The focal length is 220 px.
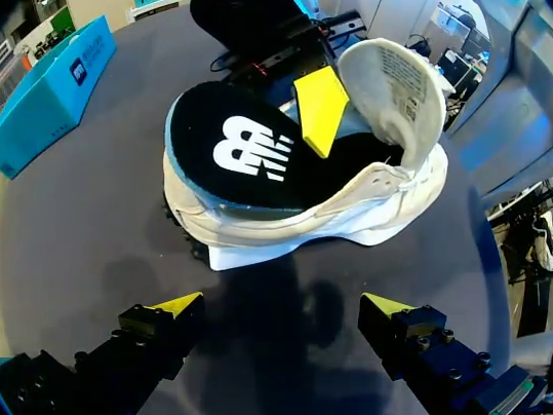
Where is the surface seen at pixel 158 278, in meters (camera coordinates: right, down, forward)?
(-0.116, 0.068, 0.182)

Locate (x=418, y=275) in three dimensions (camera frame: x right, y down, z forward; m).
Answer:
(0.159, 0.076, 0.197)

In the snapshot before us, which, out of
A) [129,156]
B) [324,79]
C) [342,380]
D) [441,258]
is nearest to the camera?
[324,79]

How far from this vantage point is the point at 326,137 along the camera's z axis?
95 millimetres

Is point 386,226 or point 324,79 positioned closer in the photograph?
point 324,79

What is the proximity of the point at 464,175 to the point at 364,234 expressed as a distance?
25.4 centimetres

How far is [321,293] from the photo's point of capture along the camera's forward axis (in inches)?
7.40

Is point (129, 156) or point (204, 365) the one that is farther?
point (129, 156)

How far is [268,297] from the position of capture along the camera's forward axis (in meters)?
0.18

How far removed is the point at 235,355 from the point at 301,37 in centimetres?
26.2

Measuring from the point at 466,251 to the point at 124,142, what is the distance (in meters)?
0.50

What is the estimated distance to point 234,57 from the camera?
14.1 cm

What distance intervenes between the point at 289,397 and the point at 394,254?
0.600ft

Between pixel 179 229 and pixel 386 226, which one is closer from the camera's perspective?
pixel 386 226

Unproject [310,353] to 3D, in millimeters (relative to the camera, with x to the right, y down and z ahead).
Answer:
(30, 134, 165)

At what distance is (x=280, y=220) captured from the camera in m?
0.12

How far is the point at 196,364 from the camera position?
0.504 ft

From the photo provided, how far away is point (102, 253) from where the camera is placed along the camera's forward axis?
0.18 m

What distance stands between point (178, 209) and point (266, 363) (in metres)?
0.15

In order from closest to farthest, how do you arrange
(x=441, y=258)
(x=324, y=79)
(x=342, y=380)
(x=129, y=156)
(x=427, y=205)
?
(x=324, y=79) → (x=342, y=380) → (x=427, y=205) → (x=441, y=258) → (x=129, y=156)

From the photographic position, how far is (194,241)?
0.645 feet

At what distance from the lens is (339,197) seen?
11.4 centimetres

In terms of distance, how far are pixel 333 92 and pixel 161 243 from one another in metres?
0.20
